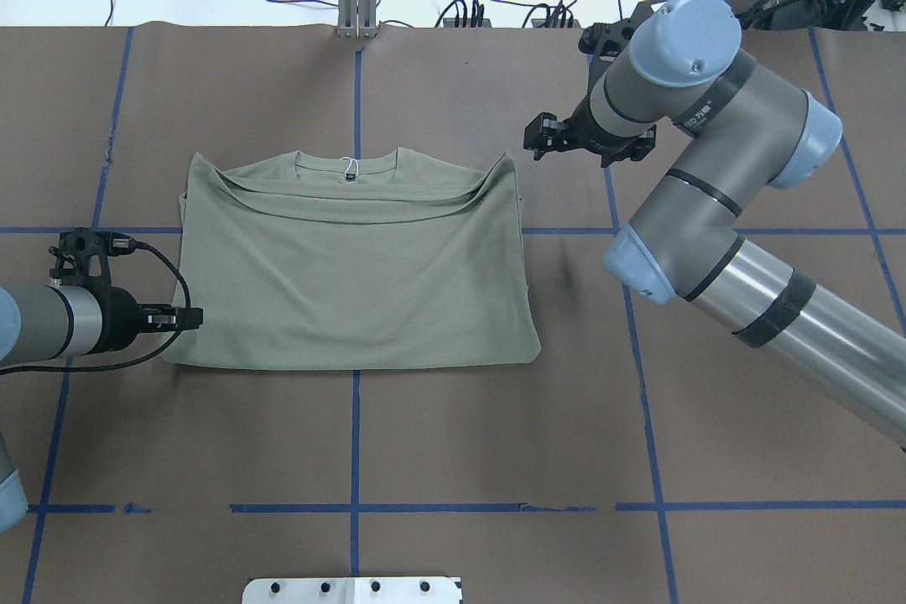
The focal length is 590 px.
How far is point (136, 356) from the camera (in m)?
0.82
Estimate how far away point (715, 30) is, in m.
0.48
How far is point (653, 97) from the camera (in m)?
0.53
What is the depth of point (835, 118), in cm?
49.8
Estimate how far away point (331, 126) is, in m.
0.97
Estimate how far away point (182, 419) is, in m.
0.79
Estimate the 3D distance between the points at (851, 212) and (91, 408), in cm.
118.0
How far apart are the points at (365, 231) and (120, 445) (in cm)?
45.4
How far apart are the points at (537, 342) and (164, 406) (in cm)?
51.8
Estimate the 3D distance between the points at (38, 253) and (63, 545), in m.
0.42
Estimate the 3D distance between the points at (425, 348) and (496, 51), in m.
0.56
